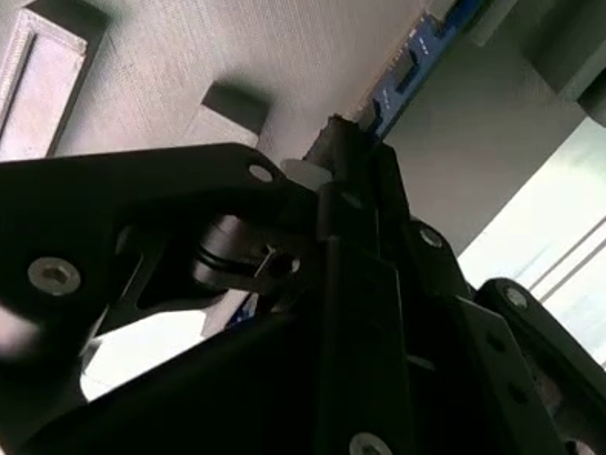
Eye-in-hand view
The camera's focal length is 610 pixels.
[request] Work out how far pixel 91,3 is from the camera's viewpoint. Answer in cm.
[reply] Approximately 15.1 centimetres
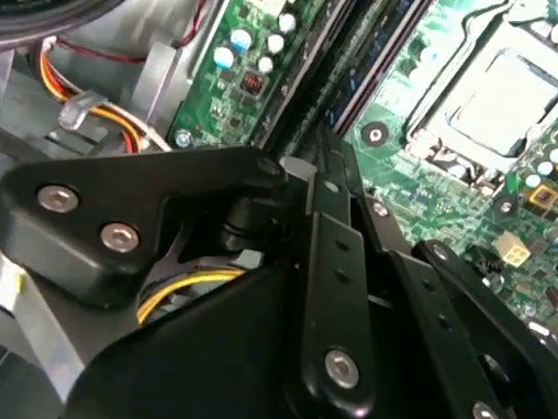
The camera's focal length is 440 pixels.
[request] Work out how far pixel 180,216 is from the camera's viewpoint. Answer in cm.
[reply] Approximately 9.9 centimetres
